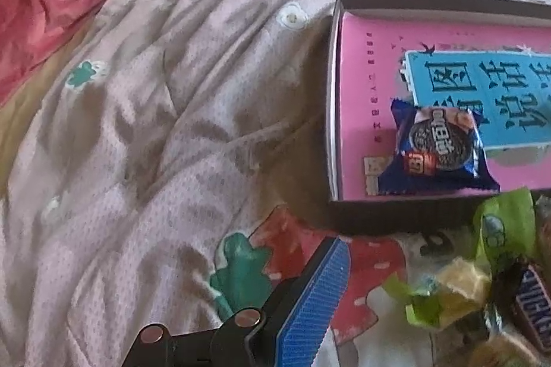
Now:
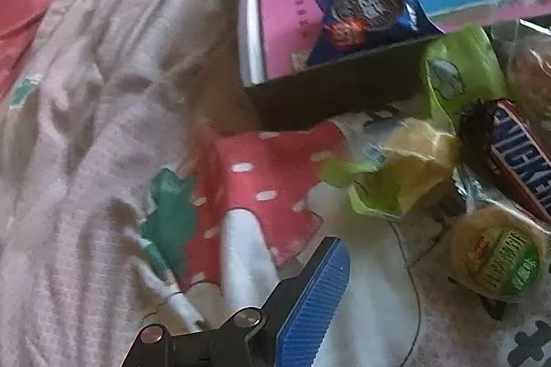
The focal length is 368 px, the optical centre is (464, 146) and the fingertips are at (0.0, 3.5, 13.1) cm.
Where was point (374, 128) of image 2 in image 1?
[431, 259]
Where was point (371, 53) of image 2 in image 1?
[439, 198]
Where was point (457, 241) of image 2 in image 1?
[476, 357]
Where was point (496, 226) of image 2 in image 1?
[506, 353]
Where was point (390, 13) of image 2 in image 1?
[458, 155]
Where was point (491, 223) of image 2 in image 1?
[503, 350]
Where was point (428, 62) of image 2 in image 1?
[483, 216]
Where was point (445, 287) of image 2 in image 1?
out of view
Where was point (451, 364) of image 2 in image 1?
out of view
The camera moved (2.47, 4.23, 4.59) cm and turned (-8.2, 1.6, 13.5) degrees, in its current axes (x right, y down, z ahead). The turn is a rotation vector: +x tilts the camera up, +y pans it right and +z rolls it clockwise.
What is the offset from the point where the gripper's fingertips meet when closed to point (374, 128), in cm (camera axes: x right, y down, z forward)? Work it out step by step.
Same point in image 1: (431, 259)
Lens distortion: small
Corrected for the turn = (431, 259) rotated by (8.2, -1.6, -13.5) degrees = (442, 210)
Shift in y = 210 − 128 = 82 px
Pixels from centre = 210 − 146 = 64 px
Depth = (focal length × move down − pixels from centre × move ahead) / shift = (368 × 4.23 − 64 × 4.59) / 82 = (1556.64 − 293.76) / 82 = 1262.88 / 82 = 15.4 cm
Right of the camera = (x − centre x) × depth / focal length = (374 − 464) × 15.4 / 368 = -3.8 cm
Down from the camera = (y − centre y) × depth / focal length = (128 − 146) × 15.4 / 368 = -0.8 cm
From the fingertips = (right, down, depth) − fingertips = (-3.8, -0.8, 15.4) − (0.0, 3.5, 13.1) = (-3.8, -4.3, 2.3) cm
Between the fingers? no
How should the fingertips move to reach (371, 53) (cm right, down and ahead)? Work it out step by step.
Same point in image 1: (439, 198)
Lens distortion: small
Corrected for the turn = (439, 198) rotated by (8.2, -1.6, -13.5) degrees = (436, 151)
Shift in y = 151 − 53 = 98 px
Pixels from centre = 151 − 146 = 5 px
Depth = (focal length × move down − pixels from centre × move ahead) / shift = (368 × 4.23 − 5 × 4.59) / 98 = (1556.64 − 22.95) / 98 = 1533.69 / 98 = 15.6 cm
Right of the camera ≈ -4.2 cm
Down from the camera ≈ -4.2 cm
From the fingertips = (right, down, depth) − fingertips = (-4.2, -4.2, 15.6) − (0.0, 3.5, 13.1) = (-4.2, -7.7, 2.5) cm
Between the fingers? no
